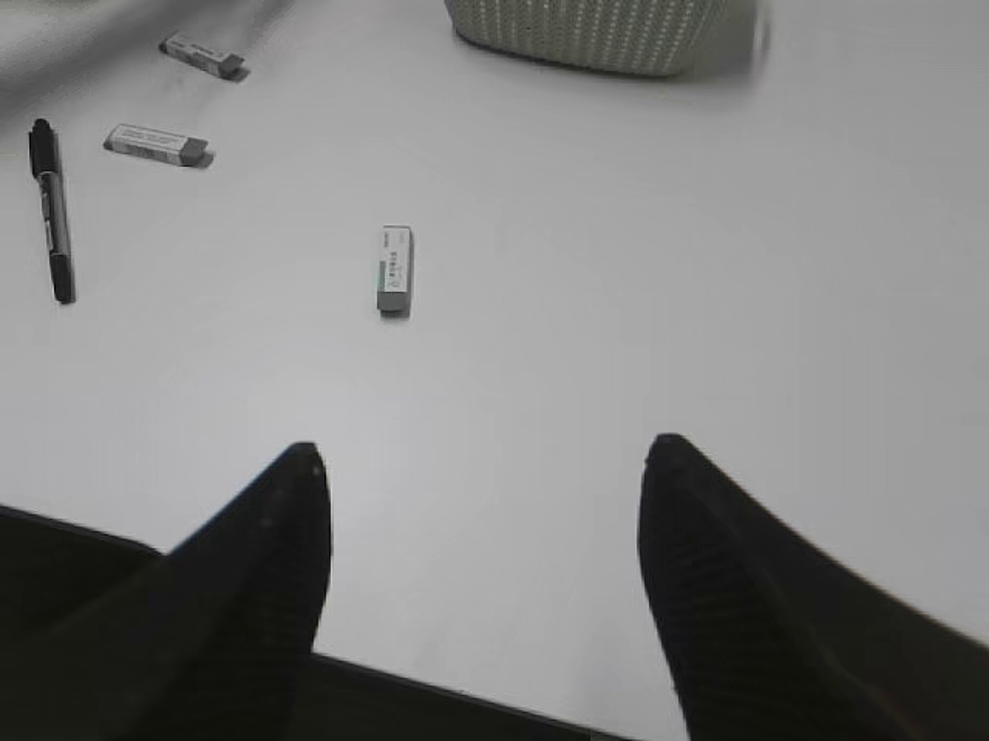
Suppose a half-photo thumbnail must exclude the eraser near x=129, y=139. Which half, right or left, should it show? right
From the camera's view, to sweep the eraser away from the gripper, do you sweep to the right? no
